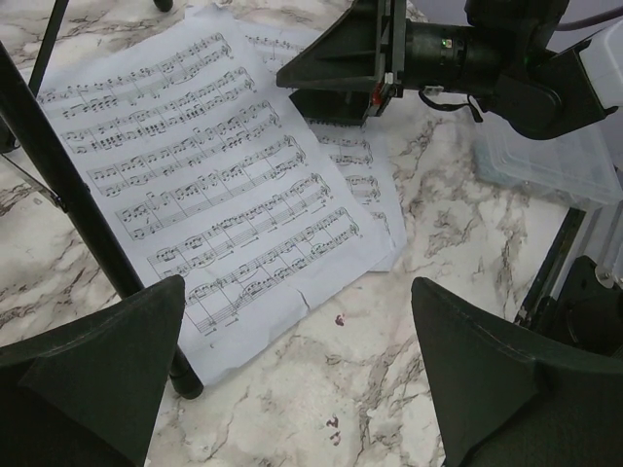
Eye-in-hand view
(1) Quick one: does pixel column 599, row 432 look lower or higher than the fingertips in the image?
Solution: Lower
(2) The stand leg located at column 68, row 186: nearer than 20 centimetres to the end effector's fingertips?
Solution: Yes
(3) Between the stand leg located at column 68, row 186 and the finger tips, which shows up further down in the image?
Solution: The finger tips
